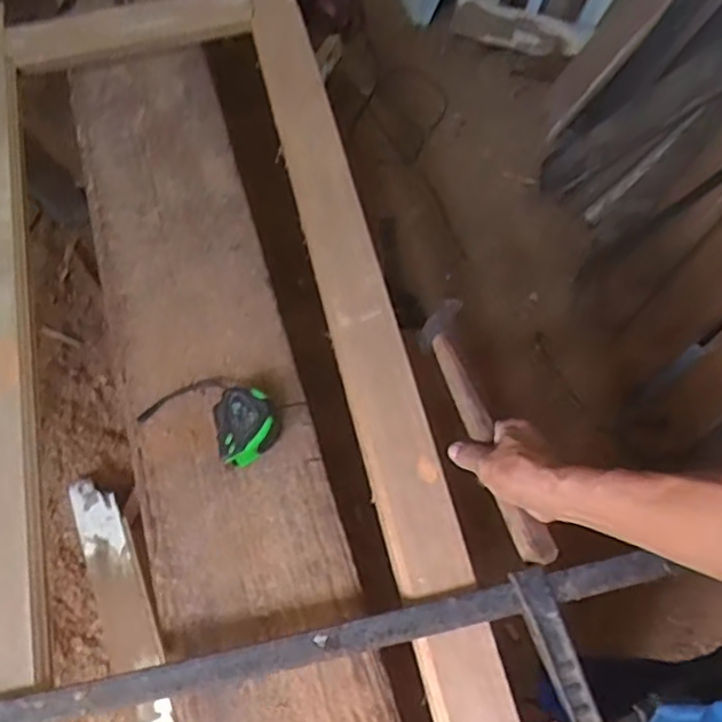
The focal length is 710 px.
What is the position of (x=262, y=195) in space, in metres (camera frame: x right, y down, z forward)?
(-0.122, -0.199, 0.897)

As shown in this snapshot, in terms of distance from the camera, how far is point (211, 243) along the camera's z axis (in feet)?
2.902

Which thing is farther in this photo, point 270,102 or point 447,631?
point 270,102

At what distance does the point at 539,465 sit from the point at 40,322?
3.485ft

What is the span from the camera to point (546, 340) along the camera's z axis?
1798 mm

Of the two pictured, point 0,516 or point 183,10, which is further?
point 183,10

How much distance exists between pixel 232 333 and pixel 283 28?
0.431 meters

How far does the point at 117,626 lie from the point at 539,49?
193.1 centimetres

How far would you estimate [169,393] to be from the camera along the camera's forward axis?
2.620ft

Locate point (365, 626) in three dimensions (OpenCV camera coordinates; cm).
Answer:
(0.4, 24.2, 61.5)

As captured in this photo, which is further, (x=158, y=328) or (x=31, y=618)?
(x=158, y=328)

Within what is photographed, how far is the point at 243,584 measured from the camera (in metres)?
0.678

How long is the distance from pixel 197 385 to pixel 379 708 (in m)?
0.394

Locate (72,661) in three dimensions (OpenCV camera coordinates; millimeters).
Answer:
(-474, 494, 1086)

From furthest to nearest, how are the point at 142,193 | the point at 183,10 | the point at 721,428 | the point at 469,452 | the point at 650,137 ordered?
1. the point at 650,137
2. the point at 721,428
3. the point at 183,10
4. the point at 142,193
5. the point at 469,452

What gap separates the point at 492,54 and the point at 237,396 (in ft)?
5.654

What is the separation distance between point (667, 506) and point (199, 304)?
562 mm

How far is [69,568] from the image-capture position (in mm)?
1159

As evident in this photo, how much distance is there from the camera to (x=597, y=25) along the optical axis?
218.2 centimetres

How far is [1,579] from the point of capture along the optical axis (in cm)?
64.4

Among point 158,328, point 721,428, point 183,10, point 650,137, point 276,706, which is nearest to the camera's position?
point 276,706

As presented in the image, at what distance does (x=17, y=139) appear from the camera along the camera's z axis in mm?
929

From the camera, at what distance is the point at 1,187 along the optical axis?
2.906 feet
